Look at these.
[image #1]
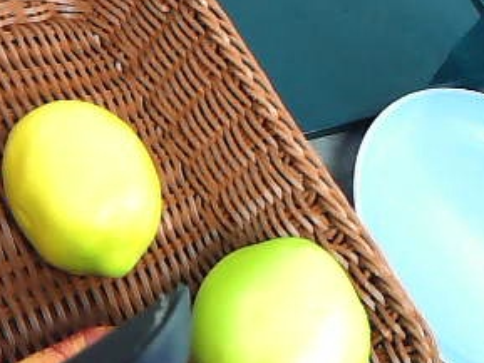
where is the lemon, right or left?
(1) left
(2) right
(1) left
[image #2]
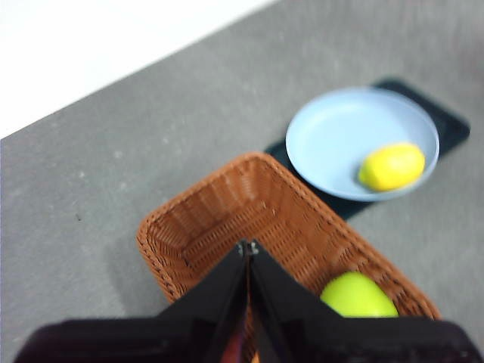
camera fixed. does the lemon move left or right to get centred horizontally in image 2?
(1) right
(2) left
(2) left
